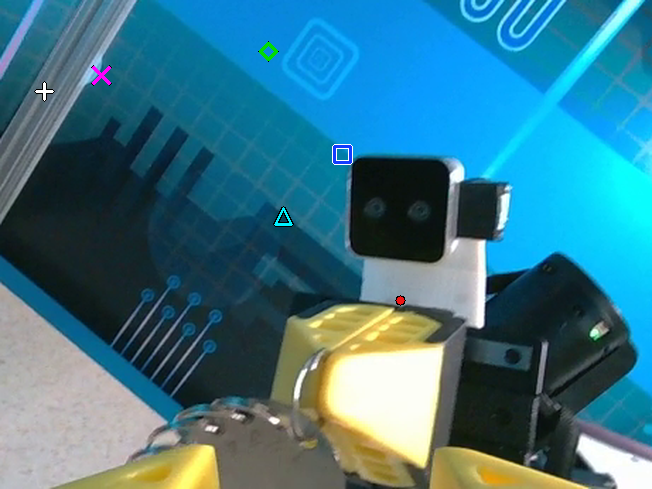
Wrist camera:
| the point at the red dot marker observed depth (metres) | 0.221 |
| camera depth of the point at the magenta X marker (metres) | 0.722 |
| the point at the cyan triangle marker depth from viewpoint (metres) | 0.706 |
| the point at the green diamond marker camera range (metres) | 0.686 |
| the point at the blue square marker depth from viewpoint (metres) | 0.685 |
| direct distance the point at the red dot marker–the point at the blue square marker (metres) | 0.483 |
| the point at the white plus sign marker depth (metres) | 0.707 |
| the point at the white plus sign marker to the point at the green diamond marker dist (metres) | 0.294 |
